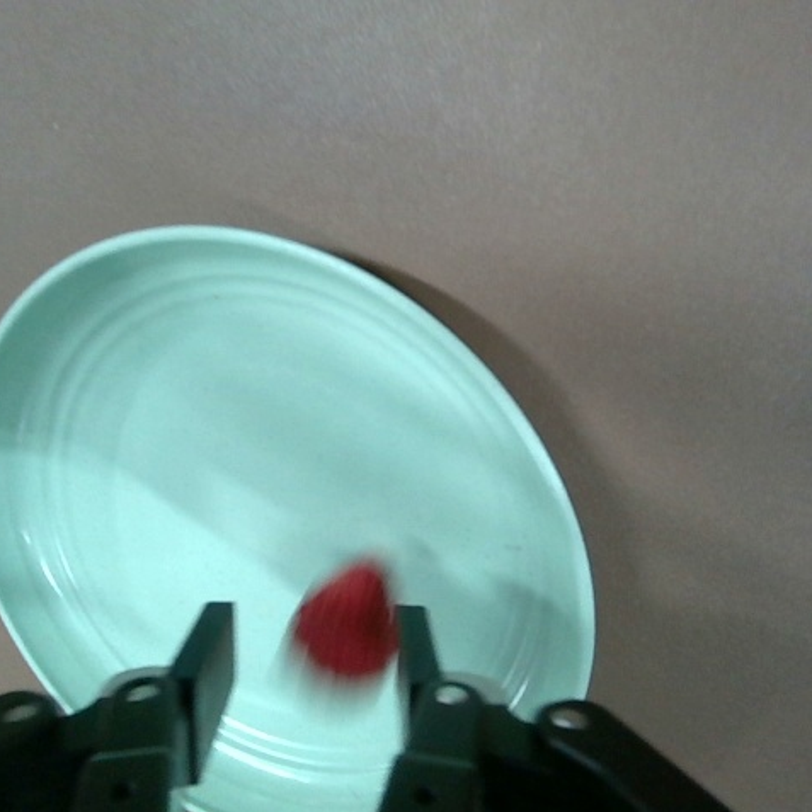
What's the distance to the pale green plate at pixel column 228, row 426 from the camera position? Around 0.200 metres.
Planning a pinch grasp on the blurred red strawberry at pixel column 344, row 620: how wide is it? The blurred red strawberry at pixel column 344, row 620: about 0.028 metres.
